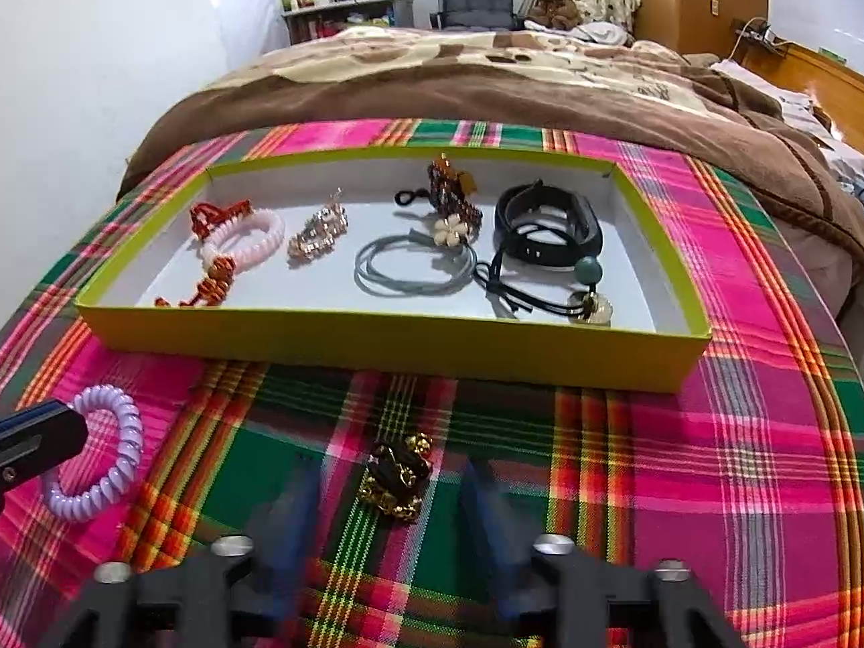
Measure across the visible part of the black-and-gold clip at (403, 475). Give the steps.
Physical span ≈ 2.2 cm
Opposite edges: (363, 463), (428, 483)
Apparent span = √((428 − 363)² + (483 − 463)²) = 68 px
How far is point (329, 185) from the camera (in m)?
0.25
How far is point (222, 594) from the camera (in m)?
0.06
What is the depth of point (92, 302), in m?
0.17
